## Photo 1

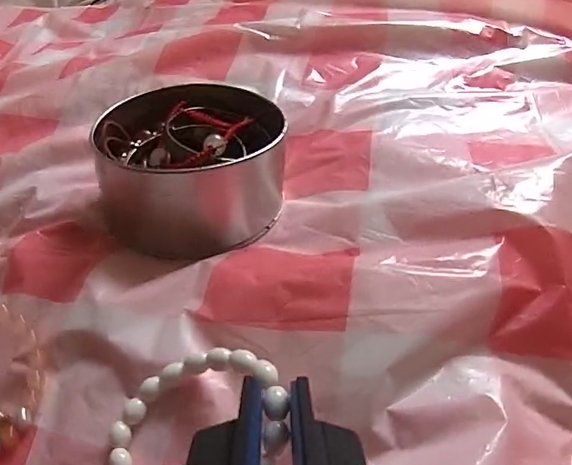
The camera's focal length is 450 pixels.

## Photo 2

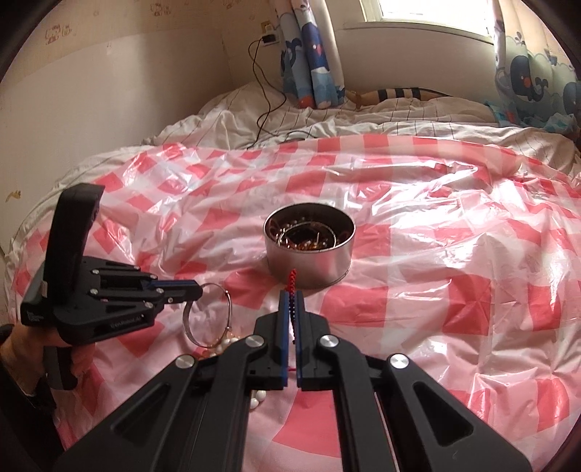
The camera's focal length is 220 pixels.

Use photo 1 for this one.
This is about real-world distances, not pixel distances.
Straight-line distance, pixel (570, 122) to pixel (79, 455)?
~34.8 centimetres

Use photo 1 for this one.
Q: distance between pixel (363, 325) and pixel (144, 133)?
Roughly 15.7 centimetres in a straight line.

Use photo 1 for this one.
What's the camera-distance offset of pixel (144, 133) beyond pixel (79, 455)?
9.9 centimetres, approximately.

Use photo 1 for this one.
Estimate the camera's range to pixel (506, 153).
It's 23.8 centimetres away.

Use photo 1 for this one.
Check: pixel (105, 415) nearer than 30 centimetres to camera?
yes

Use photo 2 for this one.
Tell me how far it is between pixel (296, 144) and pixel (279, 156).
6.5 centimetres

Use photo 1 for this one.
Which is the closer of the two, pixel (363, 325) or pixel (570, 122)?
Pixel (363, 325) is closest.

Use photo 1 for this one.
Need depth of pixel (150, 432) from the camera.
That's 14.0 centimetres.

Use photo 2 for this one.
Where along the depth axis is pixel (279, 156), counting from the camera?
That's 51.6 centimetres.

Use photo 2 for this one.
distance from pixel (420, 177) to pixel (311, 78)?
About 62.4 centimetres, straight-line.

